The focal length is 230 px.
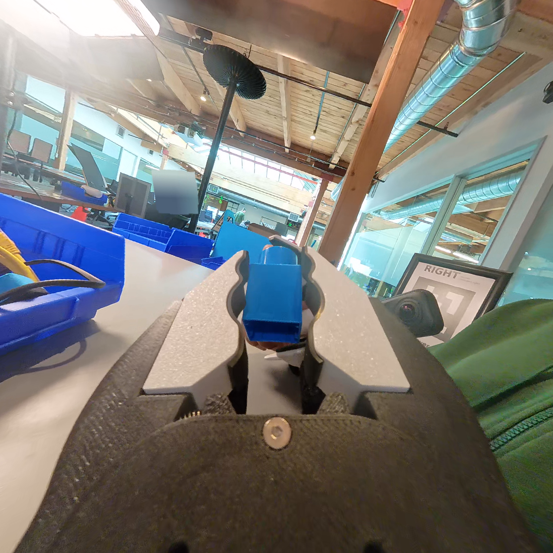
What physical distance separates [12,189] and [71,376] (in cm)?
202.7

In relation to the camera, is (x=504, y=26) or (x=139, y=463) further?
(x=504, y=26)

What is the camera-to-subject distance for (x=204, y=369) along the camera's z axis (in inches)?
2.65

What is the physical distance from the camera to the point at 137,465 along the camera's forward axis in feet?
0.150

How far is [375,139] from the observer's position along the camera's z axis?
1.649 m

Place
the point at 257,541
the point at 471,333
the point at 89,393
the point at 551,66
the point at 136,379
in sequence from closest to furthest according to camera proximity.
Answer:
1. the point at 257,541
2. the point at 136,379
3. the point at 89,393
4. the point at 471,333
5. the point at 551,66

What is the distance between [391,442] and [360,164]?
192.8 centimetres

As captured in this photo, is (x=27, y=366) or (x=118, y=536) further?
(x=27, y=366)

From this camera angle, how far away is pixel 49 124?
15.856ft

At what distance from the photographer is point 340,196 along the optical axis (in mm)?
1729

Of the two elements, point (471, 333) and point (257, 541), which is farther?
point (471, 333)

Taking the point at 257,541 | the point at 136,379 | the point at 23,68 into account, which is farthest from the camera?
the point at 23,68

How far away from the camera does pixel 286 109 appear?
13.336 ft

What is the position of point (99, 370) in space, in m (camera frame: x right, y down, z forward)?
(-0.157, 0.084, 0.206)

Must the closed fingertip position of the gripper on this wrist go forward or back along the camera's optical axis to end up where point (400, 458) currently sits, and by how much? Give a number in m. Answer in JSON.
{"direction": "back", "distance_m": 0.106}

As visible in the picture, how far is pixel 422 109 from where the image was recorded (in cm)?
220.4

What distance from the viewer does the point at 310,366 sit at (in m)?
0.075

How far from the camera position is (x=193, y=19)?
1.826 m

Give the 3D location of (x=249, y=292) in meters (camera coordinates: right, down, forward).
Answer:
(-0.015, 0.009, 0.129)

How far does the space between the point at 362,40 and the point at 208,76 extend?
12.369 feet

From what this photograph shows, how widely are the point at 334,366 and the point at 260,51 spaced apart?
442.0 centimetres

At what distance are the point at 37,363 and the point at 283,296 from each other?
220 mm

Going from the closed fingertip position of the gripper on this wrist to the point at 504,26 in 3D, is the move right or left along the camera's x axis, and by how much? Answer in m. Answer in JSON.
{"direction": "right", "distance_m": 1.365}

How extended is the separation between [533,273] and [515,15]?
1.665 meters

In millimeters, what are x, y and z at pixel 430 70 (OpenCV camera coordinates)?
(1277, -1706, 1924)

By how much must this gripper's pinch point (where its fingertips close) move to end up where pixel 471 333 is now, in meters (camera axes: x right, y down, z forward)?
(0.255, 0.090, 0.151)

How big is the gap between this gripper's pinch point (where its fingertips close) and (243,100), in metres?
5.830
